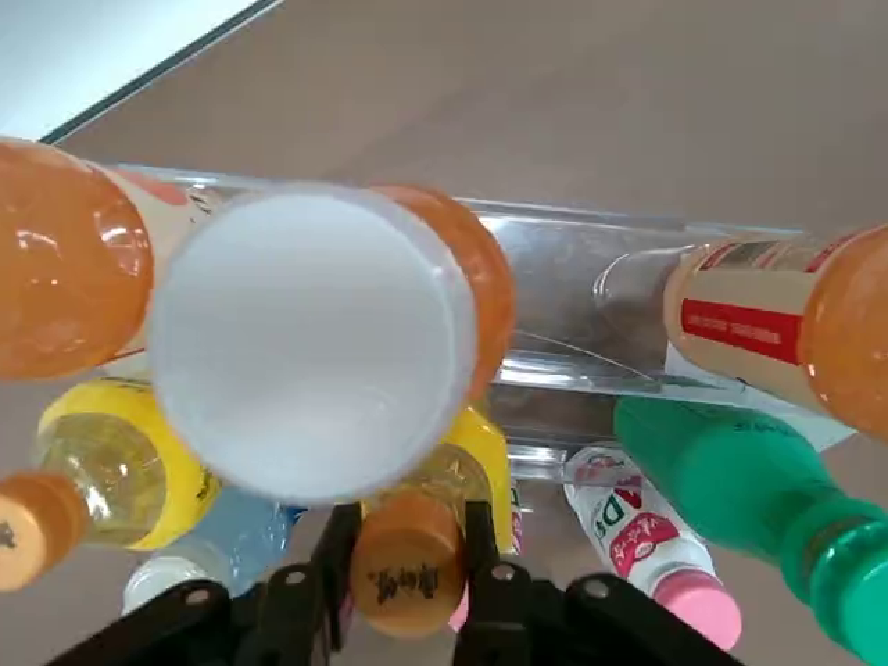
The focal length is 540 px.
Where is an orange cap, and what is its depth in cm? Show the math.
Pixel: (45, 516)
Opposite edges: (44, 473), (44, 570)
Size in the image = 570 - 473 = 97 px
True size ≈ 2.6 cm
Depth = focal length · true size / size in the image = 540 · 2.6 / 97 = 14.5 cm
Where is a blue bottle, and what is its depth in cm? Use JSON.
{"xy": [242, 537], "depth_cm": 27.5}
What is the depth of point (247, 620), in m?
0.098
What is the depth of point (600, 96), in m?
0.417
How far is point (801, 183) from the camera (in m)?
0.421
